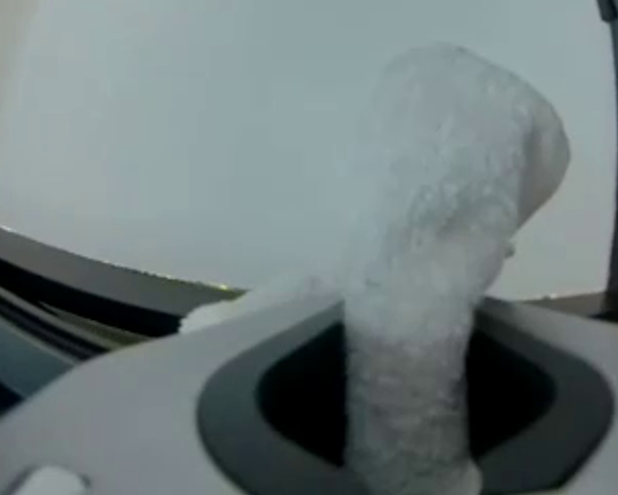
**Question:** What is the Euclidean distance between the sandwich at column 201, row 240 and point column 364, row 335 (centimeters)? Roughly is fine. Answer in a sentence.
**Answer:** I can't answer that: there isn't a sandwich in the photo.

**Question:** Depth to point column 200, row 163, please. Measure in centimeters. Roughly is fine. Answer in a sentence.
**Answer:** In camera coordinates, point column 200, row 163 has a depth of 21 cm.

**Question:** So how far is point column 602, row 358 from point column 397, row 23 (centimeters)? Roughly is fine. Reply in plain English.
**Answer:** Straight-line distance, point column 602, row 358 to point column 397, row 23: 24 cm.

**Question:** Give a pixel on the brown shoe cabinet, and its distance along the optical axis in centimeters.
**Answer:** I can't find the brown shoe cabinet in this picture.

